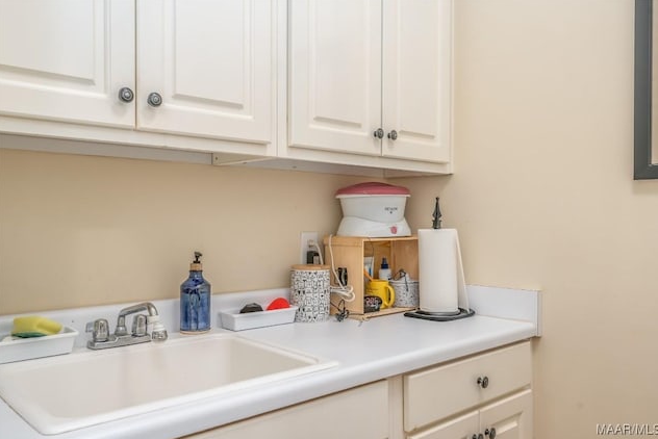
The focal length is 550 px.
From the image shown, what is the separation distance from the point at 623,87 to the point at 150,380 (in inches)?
59.8

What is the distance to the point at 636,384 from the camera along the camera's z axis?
61.9 inches

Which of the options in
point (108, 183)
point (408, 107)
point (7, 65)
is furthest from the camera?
point (408, 107)

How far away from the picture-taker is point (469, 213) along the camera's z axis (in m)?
1.95

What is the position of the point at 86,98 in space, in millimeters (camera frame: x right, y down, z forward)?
(-492, -247, 1129)

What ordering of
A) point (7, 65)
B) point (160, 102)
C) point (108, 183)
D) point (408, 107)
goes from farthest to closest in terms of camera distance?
point (408, 107), point (108, 183), point (160, 102), point (7, 65)

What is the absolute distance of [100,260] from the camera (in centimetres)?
144

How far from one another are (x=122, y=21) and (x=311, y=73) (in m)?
0.52

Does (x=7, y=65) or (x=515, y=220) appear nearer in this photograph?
(x=7, y=65)

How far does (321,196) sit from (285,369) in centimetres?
80

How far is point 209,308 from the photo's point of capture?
5.09 ft

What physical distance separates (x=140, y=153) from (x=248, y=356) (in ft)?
2.02

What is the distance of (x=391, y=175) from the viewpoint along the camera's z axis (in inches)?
83.9

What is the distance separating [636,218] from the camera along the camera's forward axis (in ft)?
5.16

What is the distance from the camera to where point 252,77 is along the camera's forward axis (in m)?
1.40

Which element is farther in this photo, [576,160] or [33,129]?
[576,160]

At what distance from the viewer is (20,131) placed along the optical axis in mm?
1065

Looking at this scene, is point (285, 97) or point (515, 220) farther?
point (515, 220)

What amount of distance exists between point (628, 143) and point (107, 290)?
1502 millimetres

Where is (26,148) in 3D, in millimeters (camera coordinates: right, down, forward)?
(-720, -170, 1322)

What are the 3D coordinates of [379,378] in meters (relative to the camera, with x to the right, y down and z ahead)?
(0.11, 0.36, 1.25)

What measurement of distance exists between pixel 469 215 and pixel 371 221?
0.36m

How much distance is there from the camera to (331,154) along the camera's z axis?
1599mm
